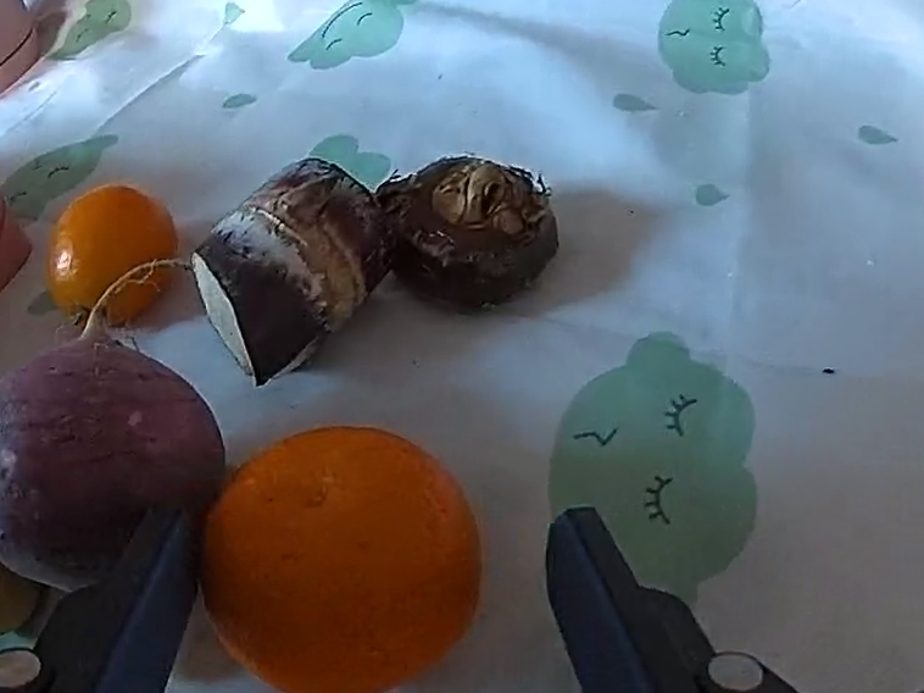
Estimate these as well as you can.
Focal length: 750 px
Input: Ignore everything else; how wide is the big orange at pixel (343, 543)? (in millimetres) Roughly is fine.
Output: 44
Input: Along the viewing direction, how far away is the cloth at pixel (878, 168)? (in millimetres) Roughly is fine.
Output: 187
